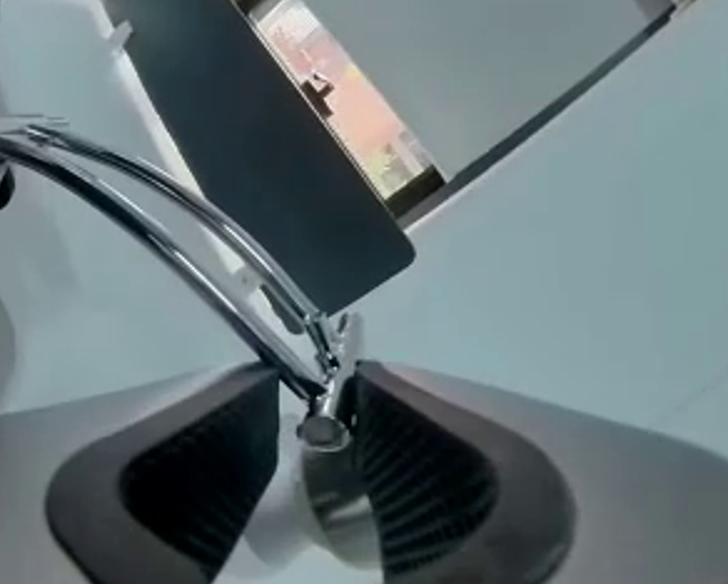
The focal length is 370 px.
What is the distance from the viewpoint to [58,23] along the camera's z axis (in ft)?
1.392

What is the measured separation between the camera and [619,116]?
457 millimetres

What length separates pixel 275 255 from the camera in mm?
560

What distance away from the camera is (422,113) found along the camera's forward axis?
712mm

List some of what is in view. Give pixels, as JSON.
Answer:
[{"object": "window", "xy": [477, 3]}]

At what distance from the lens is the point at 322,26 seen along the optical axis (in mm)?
683

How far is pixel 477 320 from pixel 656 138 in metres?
0.385

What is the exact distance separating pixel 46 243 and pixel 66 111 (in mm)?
237

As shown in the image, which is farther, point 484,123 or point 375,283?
point 484,123

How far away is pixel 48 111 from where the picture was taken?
0.370m

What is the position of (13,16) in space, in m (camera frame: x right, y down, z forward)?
(-0.559, -0.398, 0.336)

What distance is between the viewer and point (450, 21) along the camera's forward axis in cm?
63.0

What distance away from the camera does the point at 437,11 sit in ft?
2.060

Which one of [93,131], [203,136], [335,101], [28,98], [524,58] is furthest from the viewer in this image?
[335,101]

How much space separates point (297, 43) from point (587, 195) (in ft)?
2.573

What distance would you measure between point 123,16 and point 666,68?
3.224 ft

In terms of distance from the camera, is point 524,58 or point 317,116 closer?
point 317,116

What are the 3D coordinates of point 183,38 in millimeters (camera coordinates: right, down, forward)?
(-315, -426, 504)
